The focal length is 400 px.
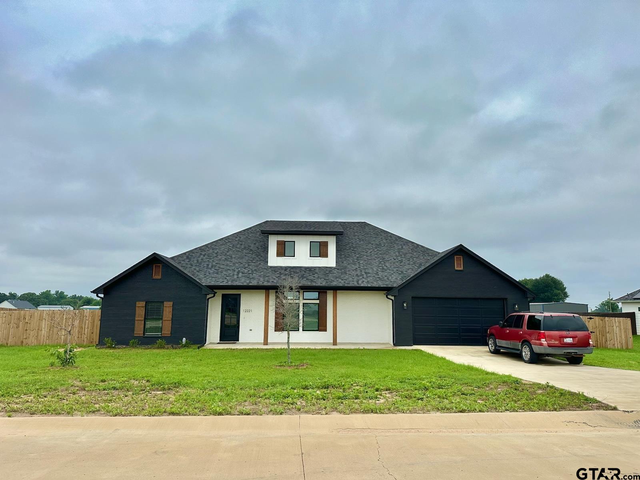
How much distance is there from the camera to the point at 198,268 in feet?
71.1

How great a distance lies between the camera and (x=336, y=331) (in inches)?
810

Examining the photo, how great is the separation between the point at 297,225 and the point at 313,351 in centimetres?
912

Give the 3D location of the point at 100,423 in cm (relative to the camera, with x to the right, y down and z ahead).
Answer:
(-374, 311, 687)

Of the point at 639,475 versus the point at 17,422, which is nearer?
the point at 639,475

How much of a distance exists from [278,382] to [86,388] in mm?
4328

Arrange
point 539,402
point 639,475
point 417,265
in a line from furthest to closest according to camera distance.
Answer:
point 417,265 > point 539,402 > point 639,475

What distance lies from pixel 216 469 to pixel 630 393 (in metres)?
9.31

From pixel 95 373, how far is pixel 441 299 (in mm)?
15302

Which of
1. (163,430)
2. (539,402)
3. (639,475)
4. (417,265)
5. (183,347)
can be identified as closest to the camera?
(639,475)

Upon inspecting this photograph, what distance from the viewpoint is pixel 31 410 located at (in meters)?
7.43

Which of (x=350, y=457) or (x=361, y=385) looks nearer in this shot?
(x=350, y=457)

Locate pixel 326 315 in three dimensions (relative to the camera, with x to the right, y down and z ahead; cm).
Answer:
(32, 386, 2080)

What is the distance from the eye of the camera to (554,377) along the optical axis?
36.3 ft

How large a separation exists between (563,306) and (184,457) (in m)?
47.6

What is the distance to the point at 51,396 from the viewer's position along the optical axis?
8.38 metres

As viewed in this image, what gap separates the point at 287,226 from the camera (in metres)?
23.7

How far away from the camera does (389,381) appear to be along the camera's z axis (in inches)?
388

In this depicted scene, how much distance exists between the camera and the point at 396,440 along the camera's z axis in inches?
248

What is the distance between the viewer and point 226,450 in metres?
5.83

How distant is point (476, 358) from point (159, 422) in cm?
1169

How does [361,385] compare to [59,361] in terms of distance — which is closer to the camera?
[361,385]

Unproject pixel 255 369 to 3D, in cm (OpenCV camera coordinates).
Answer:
(-186, 376, 1173)
